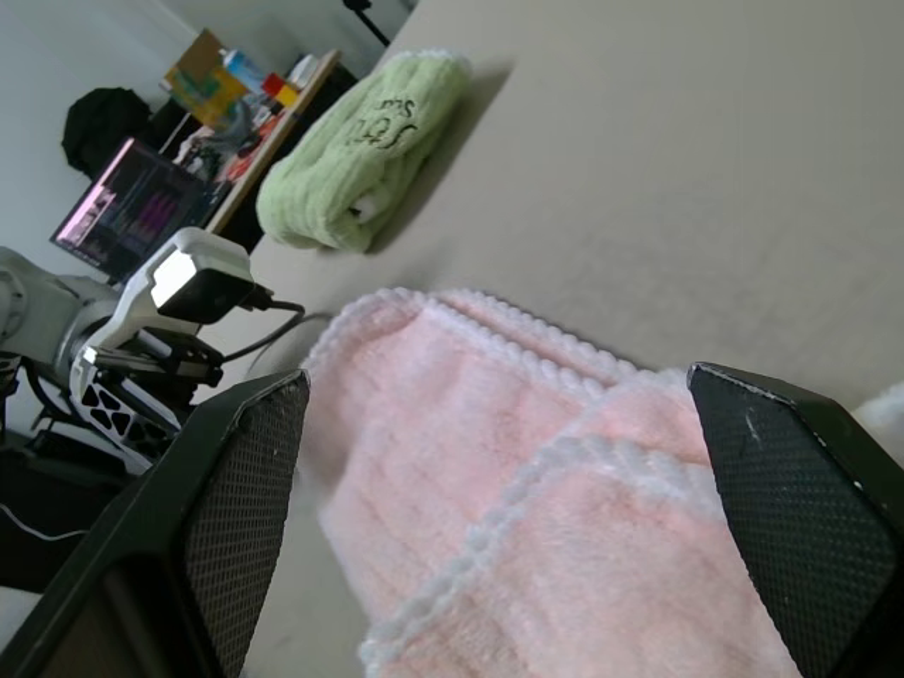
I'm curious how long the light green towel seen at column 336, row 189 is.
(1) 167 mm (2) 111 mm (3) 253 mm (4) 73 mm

1

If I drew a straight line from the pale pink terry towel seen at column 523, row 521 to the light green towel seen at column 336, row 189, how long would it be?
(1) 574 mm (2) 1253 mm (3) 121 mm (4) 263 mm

4

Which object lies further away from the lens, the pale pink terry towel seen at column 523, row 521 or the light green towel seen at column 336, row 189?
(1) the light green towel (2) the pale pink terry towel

1

